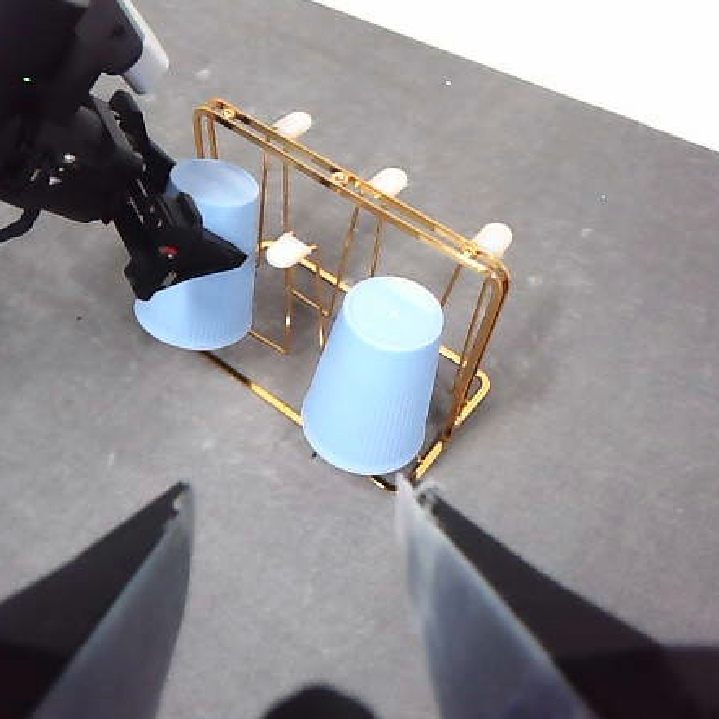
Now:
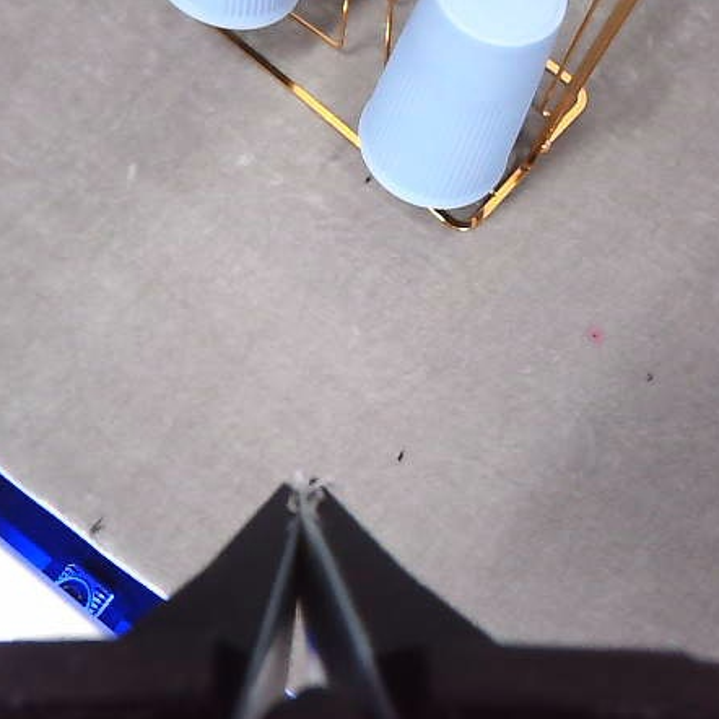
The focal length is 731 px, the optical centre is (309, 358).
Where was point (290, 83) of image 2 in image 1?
[247, 381]
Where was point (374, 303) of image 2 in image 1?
[325, 562]
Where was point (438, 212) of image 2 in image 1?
[375, 478]
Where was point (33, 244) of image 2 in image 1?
[19, 527]
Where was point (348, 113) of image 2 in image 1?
[295, 401]
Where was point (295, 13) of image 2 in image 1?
[249, 329]
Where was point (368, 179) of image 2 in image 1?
[314, 455]
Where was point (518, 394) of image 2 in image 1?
hidden
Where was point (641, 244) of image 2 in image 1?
[552, 499]
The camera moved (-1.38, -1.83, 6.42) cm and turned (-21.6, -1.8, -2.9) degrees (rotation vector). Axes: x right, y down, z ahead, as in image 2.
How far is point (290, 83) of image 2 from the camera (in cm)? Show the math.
In image 1: (247, 381)
Lens distortion: small
Without the rotation = (247, 381) rotated by (21.6, 1.8, 2.9) degrees = (273, 92)
Disparity in x = 273 - 290 = -17 px
Pixels from centre = 273 - 309 = -36 px
Depth = (focal length * move right - pixels from centre * move ahead) / disparity = (731 * (-1.38) - (-36) * 6.42) / (-17) = (-1008.78 - (-231.12)) / (-17) = -777.66 / (-17) = 45.7 cm
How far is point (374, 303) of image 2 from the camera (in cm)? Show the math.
In image 1: (325, 562)
Lens distortion: small
Without the rotation = (325, 562) rotated by (21.6, 1.8, 2.9) degrees = (344, 282)
Disparity in x = 344 - 374 = -30 px
Pixels from centre = 344 - 309 = 35 px
Depth = (focal length * move right - pixels from centre * move ahead) / disparity = (731 * (-1.38) - 35 * 6.42) / (-30) = (-1008.78 - 224.7) / (-30) = -1233.48 / (-30) = 41.1 cm
